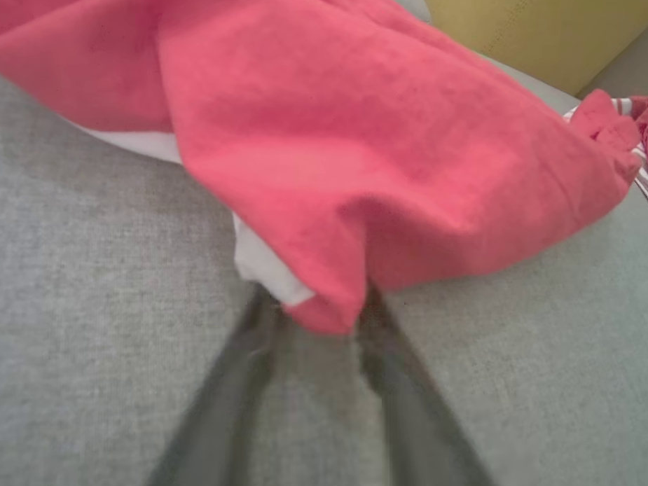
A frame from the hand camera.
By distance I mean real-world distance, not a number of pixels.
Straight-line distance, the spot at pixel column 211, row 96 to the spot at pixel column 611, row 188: 15.1 cm.
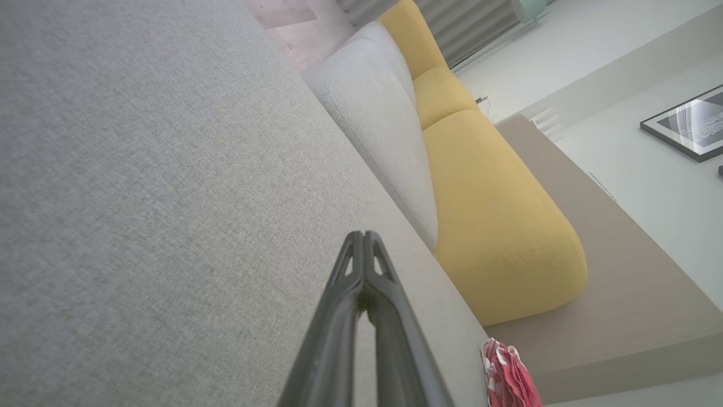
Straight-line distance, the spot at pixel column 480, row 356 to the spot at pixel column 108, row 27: 63.7 cm.
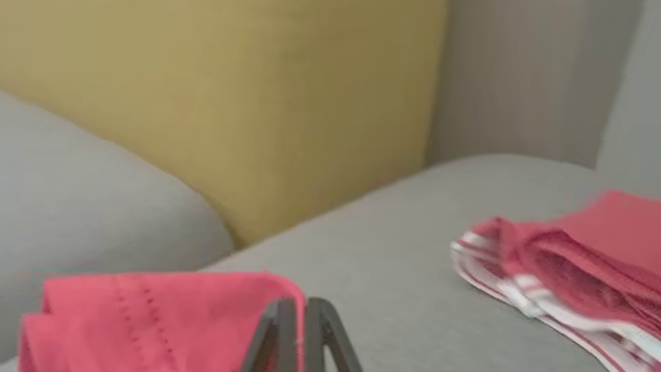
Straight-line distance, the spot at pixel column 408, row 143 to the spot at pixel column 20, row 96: 79.9 cm.
